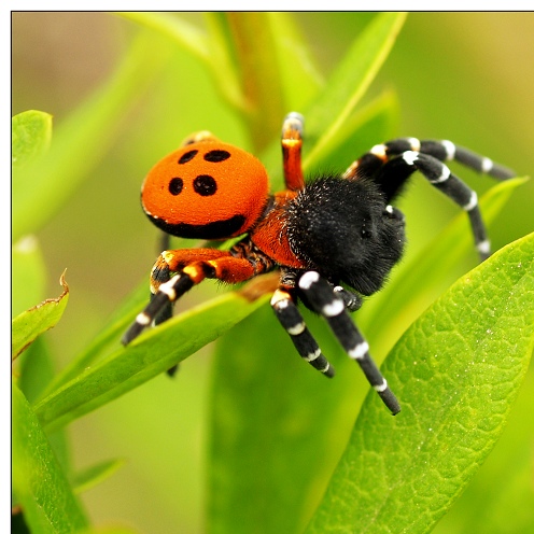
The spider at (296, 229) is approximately 0.4 in in width.
